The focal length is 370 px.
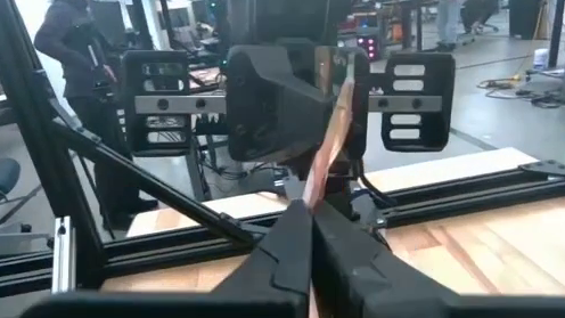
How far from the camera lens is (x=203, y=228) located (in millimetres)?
581

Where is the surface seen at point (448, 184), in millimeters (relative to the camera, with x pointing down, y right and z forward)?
(41, 271, 613)

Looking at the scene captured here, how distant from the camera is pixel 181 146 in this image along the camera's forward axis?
0.21m

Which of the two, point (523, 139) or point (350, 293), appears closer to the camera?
point (350, 293)

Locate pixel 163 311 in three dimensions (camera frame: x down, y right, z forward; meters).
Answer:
(0.014, -0.011, 0.033)

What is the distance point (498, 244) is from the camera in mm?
490

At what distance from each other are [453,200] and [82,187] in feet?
1.76

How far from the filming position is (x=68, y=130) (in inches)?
17.46

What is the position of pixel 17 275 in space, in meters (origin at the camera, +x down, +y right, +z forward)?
(0.173, -0.395, 0.529)

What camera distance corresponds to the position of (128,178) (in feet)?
1.55

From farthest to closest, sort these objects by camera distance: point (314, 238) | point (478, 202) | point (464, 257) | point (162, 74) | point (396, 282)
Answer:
point (478, 202), point (464, 257), point (162, 74), point (314, 238), point (396, 282)

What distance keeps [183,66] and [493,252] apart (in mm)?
455

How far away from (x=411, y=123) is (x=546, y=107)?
3.73 meters

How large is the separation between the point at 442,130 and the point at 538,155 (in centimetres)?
272.0

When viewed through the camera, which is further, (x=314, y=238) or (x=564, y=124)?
(x=564, y=124)

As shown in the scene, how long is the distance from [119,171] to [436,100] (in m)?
0.39

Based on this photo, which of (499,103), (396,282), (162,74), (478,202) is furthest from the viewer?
(499,103)

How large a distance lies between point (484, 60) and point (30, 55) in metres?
5.34

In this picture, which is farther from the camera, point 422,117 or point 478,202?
point 478,202

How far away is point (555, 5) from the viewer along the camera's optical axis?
346.6 centimetres

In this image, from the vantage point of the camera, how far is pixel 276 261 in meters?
0.07

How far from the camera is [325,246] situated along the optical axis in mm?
81

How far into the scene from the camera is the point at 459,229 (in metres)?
0.53
